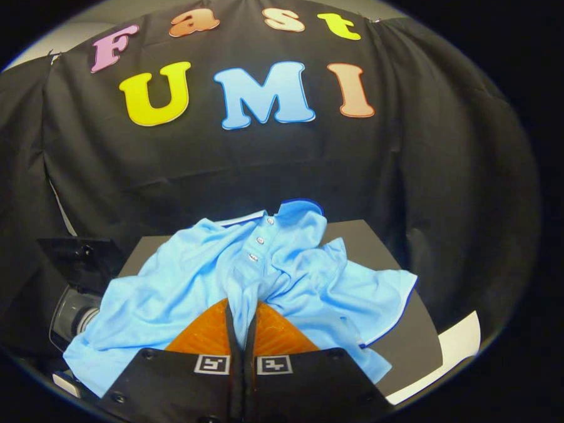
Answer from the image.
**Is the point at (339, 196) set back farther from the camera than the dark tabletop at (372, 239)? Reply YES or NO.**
YES

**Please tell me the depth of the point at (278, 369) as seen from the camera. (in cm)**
5.8 cm

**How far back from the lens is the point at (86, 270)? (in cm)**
31.4 cm

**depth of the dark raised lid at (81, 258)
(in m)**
0.283 m

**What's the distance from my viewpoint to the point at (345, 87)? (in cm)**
63.7 cm

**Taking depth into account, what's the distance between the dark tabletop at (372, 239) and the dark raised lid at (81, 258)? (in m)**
0.588 m

